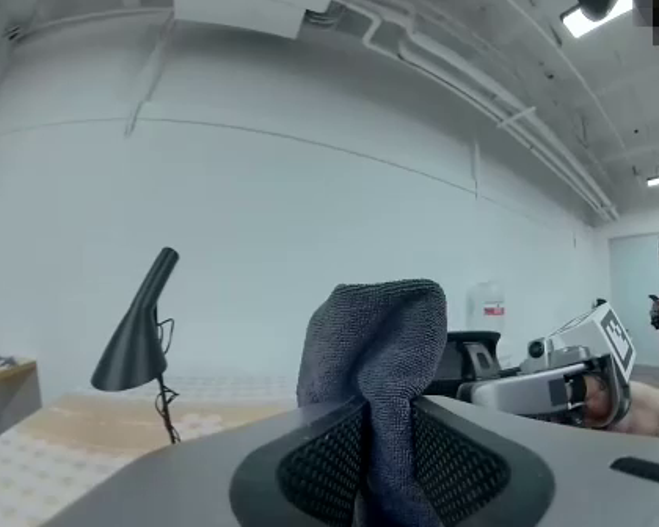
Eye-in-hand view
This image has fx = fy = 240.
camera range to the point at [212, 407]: 0.80 m
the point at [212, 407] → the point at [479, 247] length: 2.11 m
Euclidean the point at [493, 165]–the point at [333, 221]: 1.90 m
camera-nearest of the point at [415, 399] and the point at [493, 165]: The point at [415, 399]
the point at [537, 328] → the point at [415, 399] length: 2.98 m
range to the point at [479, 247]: 1.78 m
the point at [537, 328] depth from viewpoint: 1.93 m
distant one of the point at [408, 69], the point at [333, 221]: The point at [408, 69]
